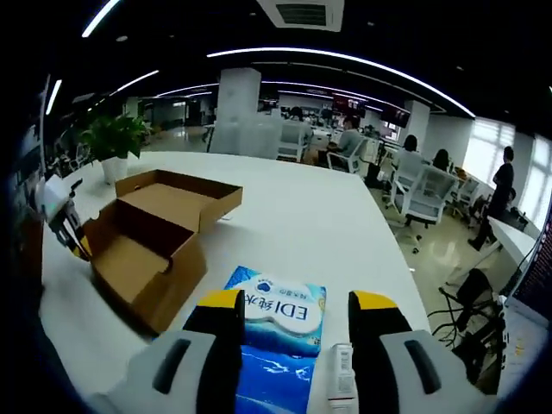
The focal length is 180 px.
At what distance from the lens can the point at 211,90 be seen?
4224mm

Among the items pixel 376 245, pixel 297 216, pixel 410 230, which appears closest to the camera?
pixel 376 245

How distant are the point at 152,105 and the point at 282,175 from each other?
20.090 ft

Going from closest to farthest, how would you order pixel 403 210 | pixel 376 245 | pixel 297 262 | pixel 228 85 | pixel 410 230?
1. pixel 297 262
2. pixel 376 245
3. pixel 403 210
4. pixel 410 230
5. pixel 228 85

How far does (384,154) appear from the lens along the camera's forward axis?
321.9 centimetres

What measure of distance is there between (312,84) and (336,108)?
2.115 meters

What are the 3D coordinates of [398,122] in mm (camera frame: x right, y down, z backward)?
(1992, -1620, -2590)

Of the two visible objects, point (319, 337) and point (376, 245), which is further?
point (376, 245)

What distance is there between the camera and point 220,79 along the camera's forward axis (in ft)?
13.470

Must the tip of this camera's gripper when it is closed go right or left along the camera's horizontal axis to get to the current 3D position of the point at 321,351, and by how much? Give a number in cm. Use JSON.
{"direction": "right", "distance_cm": 3.5}

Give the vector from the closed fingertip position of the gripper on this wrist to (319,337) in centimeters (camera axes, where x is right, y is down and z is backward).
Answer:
(2.5, 9.5, -4.7)

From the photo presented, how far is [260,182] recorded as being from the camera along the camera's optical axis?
684 millimetres

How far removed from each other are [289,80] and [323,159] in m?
3.444

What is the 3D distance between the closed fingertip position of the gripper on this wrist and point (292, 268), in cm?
21.9

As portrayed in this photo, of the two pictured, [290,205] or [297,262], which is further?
[290,205]

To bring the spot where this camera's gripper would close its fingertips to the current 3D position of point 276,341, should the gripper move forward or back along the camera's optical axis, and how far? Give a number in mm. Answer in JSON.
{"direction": "forward", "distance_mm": 40}

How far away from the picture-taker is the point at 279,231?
43.4 cm

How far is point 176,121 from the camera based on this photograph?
4.441m

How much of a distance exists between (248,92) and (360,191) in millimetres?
5154

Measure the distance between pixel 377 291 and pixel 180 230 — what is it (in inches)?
14.89

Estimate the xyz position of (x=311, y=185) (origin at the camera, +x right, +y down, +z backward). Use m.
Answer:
(0.092, -0.103, -0.719)

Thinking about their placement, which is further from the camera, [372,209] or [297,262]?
[372,209]

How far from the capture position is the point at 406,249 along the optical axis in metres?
1.662

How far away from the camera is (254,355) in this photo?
0.477 feet

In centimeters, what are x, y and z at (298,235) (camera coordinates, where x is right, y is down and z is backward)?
(2.4, 5.8, -43.3)

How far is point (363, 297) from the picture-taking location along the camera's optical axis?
91mm

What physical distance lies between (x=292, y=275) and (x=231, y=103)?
5.599 m
